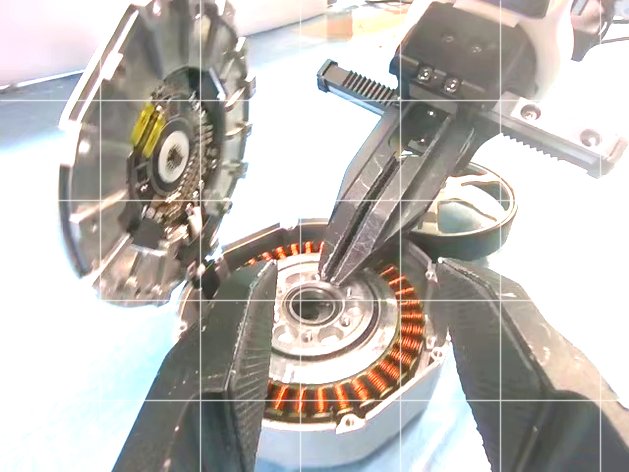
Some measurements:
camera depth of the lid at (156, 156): 10.7 cm
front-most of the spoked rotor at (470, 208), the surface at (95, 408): the surface at (95, 408)
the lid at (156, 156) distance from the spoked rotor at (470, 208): 15.5 cm
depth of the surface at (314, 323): 13.1 cm
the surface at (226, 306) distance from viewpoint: 8.3 cm
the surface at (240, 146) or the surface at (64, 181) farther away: the surface at (240, 146)
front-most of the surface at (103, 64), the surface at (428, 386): the surface at (103, 64)
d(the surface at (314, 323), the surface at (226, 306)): 5.4 cm
